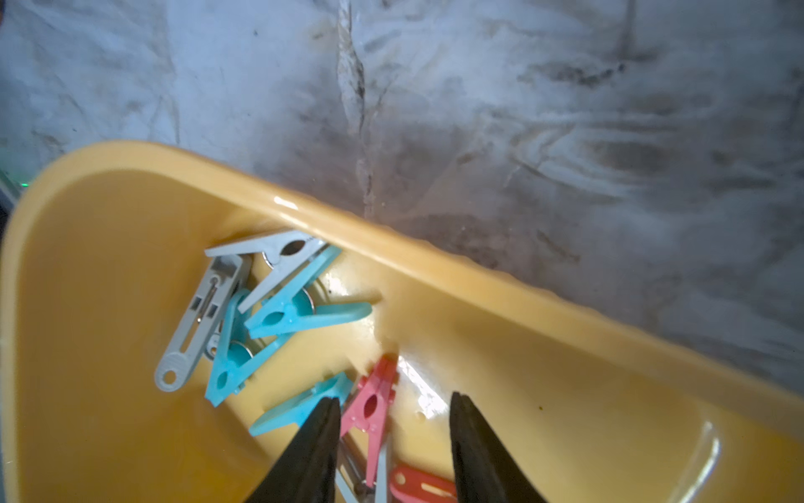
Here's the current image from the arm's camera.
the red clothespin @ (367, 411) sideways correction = 1.3 cm to the left
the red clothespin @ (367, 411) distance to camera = 11.9 cm
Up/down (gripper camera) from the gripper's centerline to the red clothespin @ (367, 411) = down
